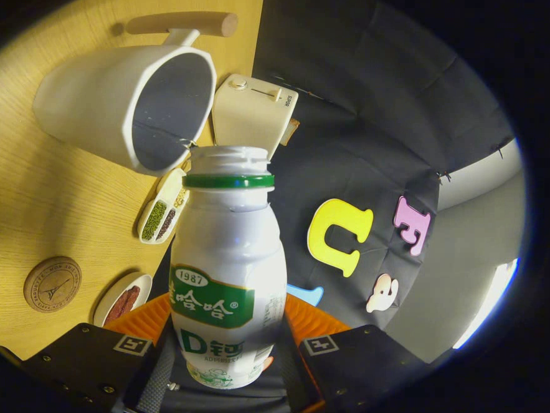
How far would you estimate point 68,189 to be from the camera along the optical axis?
5.18 inches

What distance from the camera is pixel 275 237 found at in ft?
0.286

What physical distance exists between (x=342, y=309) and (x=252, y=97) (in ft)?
3.265

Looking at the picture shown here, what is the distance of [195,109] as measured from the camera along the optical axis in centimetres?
14.5

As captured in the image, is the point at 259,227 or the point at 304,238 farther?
the point at 304,238

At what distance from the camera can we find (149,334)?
0.065 metres

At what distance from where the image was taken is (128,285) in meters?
0.328

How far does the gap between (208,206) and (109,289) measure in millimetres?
426

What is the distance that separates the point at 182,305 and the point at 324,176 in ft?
2.879

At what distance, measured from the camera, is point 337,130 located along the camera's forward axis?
0.969 metres

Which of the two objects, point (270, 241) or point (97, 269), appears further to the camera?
point (97, 269)

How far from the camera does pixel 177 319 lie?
7.7 cm

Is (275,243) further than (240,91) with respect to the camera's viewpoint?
No

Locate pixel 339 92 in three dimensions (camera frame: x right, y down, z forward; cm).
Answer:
(40.9, -72.7, 95.2)

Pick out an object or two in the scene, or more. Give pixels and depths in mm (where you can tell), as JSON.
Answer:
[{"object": "wooden handle", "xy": [185, 24]}, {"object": "small plate", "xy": [123, 299]}, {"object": "cream-coloured box", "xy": [253, 113], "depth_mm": 369}, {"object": "round wooden coaster", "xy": [52, 283]}, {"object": "wooden bench", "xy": [14, 184]}]

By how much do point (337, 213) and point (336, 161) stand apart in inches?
10.89

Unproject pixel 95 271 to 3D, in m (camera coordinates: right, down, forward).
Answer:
(-0.304, 0.133, 0.235)

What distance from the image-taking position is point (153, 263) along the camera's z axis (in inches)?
22.08
